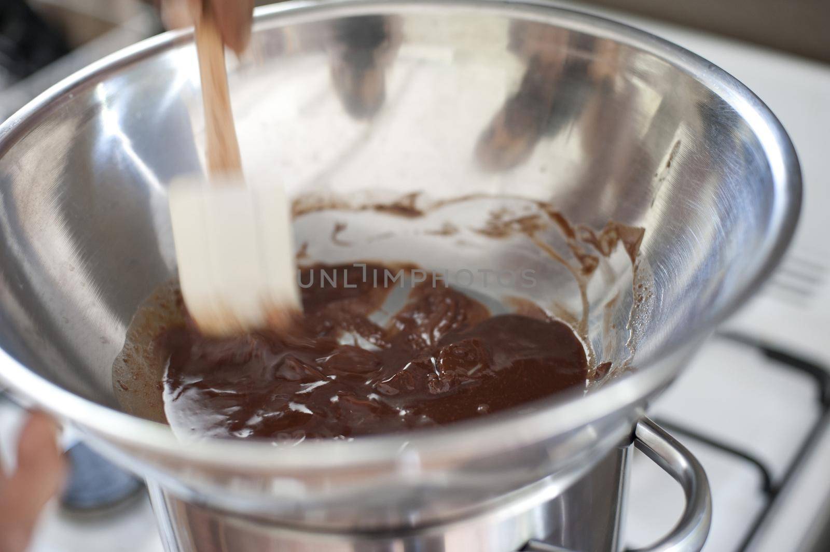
nearer to lens (the surface at (678, 160) / the surface at (454, 266)) = The surface at (678, 160)
nearer to lens (the surface at (174, 143) / the surface at (730, 387)) = The surface at (174, 143)
the spatula head distance from lens = 54.1 cm
est. distance the surface at (174, 143) to the spatula head at pixel (234, 254) = 9.2 cm
